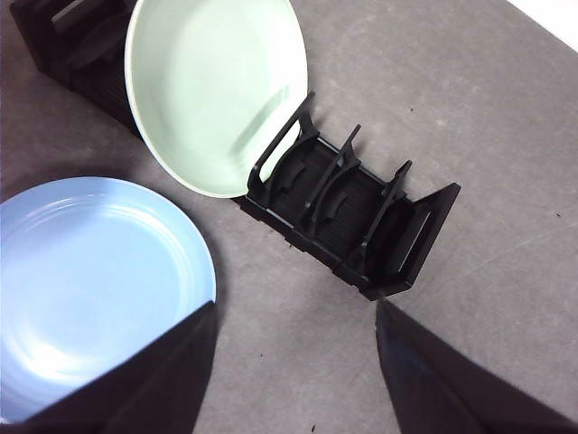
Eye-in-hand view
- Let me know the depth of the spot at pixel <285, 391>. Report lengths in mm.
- around 362 mm
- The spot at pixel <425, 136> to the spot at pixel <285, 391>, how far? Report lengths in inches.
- around 13.1 in
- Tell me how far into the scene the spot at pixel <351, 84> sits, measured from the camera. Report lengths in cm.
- around 49.6 cm
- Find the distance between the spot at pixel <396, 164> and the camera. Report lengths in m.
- around 0.474 m
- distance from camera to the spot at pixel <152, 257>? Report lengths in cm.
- around 36.2 cm
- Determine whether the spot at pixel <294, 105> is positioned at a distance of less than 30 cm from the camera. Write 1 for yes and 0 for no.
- 0
